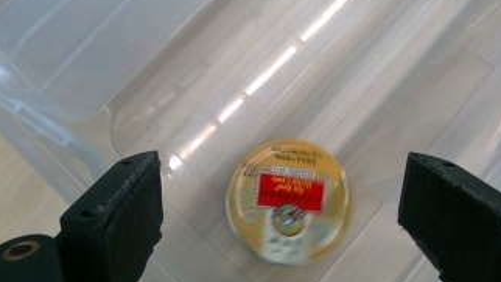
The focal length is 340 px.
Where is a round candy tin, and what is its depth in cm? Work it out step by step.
Position in the image: (287, 193)
Edge pixels: (287, 141), (287, 264)
Apparent size = 264 - 141 = 123 px
Actual size ≈ 6.9 cm
Depth = focal length · actual size / apparent size = 340 · 6.9 / 123 = 19.1 cm
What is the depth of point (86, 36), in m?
0.246
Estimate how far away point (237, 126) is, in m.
0.228
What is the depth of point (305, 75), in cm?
23.3
